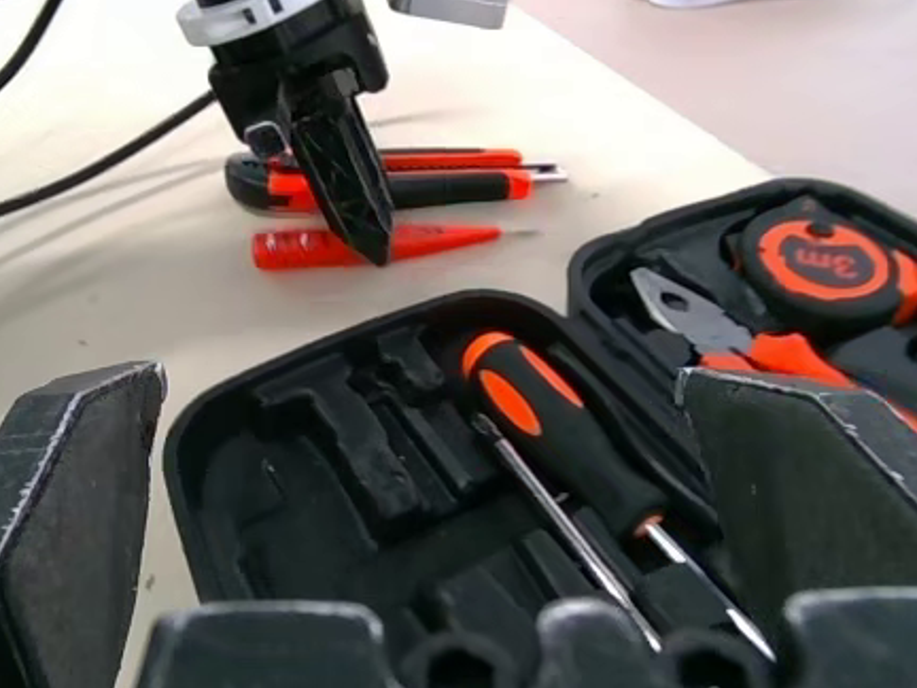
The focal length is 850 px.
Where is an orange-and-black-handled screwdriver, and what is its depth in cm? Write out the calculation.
Location: (833, 283)
Opposite edges: (743, 229), (900, 322)
Size in pixels = sqrt((900 - 743)**2 + (322 - 229)**2) = 182 px
Actual size ~ 6.2 cm
Distance from the camera = focal length * actual size / size in pixels = 850 * 6.2 / 182 = 29.0 cm
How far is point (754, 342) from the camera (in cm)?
28.0
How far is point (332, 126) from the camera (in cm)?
31.1
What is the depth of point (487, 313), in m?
0.293
